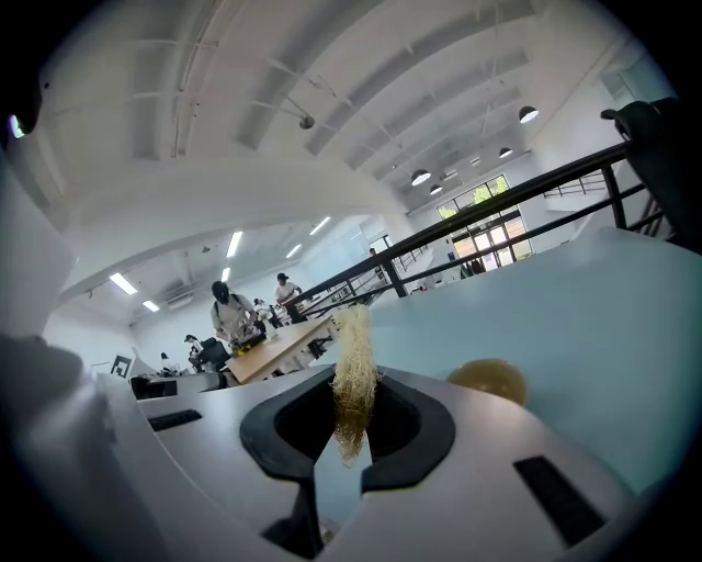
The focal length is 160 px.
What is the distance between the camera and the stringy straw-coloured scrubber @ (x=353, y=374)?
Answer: 8.6 centimeters
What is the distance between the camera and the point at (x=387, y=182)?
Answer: 534.4 centimeters
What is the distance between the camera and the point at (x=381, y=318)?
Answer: 72.5 centimeters
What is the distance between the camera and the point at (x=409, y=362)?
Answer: 36.9 centimeters
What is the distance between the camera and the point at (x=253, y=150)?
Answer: 216.3 centimeters
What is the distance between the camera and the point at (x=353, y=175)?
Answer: 428.2 centimeters
